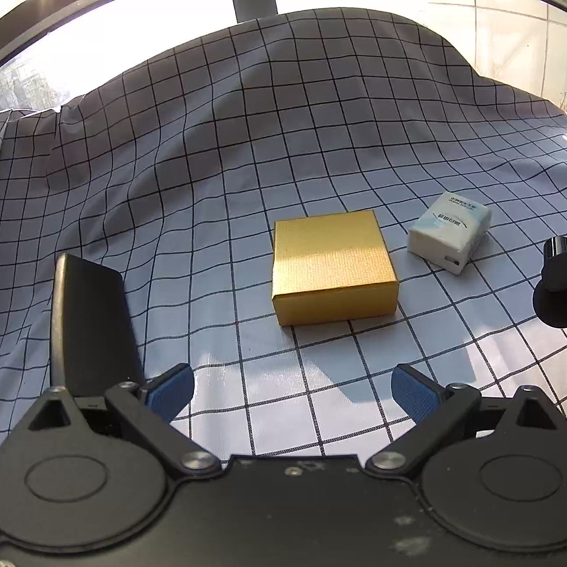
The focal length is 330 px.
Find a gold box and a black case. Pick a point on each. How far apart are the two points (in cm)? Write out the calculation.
Gold box: pixel (333, 265), depth ≈ 22.3 cm
Black case: pixel (88, 322), depth ≈ 21.0 cm
Gap across the image ≈ 18.6 cm
Depth gap = 22.3 - 21.0 = 1.3 cm
Straight-line distance = √(gap across the image² + depth gap²) = √(18.6² + 1.3²) = 18.6 cm
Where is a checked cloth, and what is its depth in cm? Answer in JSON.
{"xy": [244, 175], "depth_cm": 35.7}
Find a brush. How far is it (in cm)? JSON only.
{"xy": [561, 308], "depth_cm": 13.5}
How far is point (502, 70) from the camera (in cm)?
93.9
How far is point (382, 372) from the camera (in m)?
0.20
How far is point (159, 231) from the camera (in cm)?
34.0
